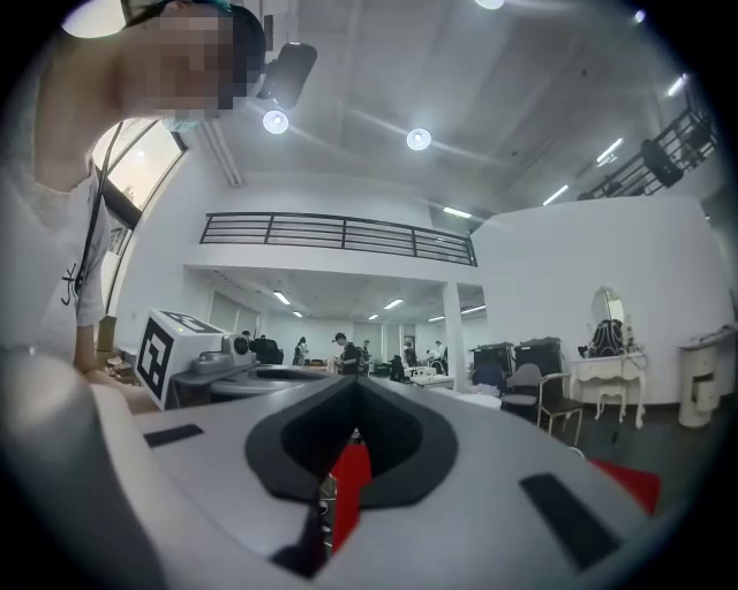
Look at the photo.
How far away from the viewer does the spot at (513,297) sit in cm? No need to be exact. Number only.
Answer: 253
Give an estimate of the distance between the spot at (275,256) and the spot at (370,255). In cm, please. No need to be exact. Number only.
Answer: 170
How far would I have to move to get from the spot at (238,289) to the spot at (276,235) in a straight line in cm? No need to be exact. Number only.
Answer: 279
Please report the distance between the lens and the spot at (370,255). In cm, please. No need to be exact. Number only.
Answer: 312
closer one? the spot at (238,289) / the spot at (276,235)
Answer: spot at (276,235)
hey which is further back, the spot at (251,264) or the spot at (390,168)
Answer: spot at (390,168)
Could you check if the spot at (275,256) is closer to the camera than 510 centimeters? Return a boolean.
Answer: True
